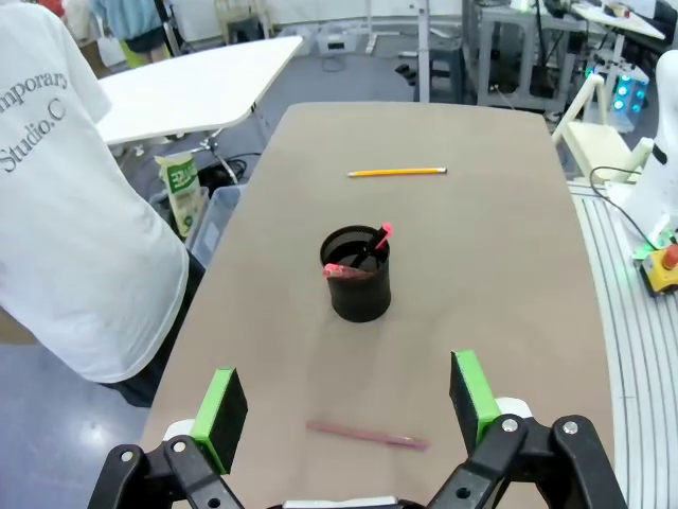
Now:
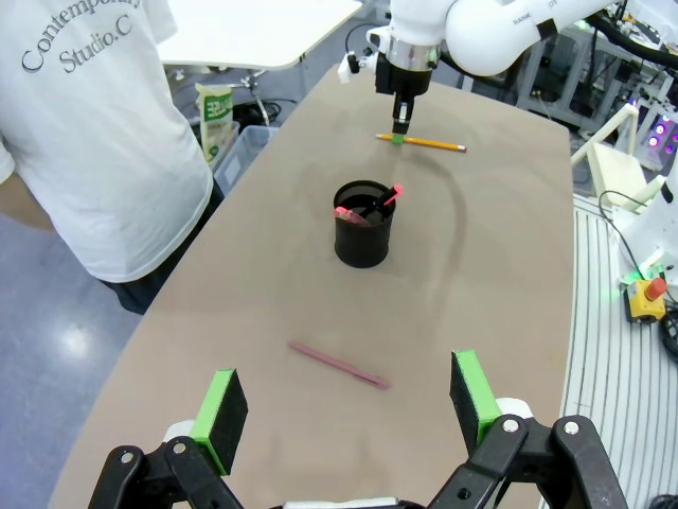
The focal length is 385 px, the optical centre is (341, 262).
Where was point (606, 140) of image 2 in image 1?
[577, 116]
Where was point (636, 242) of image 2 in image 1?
[638, 213]
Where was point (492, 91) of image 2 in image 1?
[450, 97]
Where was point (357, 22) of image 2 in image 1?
[302, 60]
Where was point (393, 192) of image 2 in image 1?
[383, 232]
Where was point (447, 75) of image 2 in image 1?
[403, 91]
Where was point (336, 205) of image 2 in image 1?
[324, 261]
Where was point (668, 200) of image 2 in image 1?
[663, 162]
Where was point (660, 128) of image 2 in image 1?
[622, 90]
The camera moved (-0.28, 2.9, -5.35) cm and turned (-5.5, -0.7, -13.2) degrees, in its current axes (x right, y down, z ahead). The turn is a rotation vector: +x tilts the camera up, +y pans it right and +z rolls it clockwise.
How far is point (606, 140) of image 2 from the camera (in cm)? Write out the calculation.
Match in image 1: (577, 116)
Lens distortion: too large to triangulate
Estimated depth ≈ 216.1 cm
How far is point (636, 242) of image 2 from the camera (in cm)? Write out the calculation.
Match in image 1: (638, 213)
Lens distortion: too large to triangulate
Estimated depth ≈ 69.9 cm
